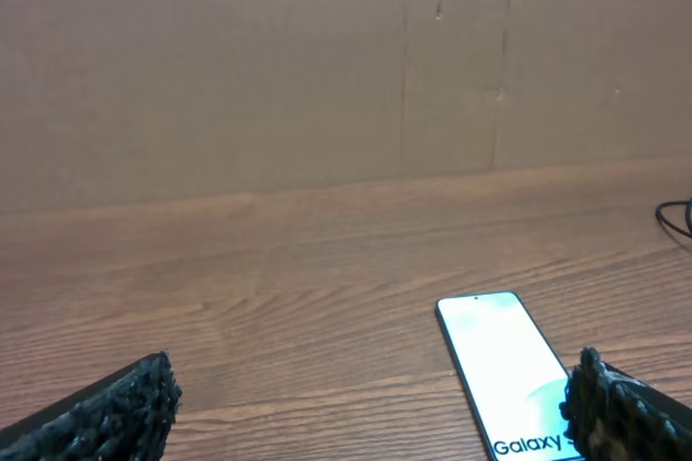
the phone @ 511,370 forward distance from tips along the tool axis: 15.6 cm.
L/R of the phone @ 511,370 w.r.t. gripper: Right.
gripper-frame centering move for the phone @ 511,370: Right by 9.6 cm, then down by 15.2 cm.
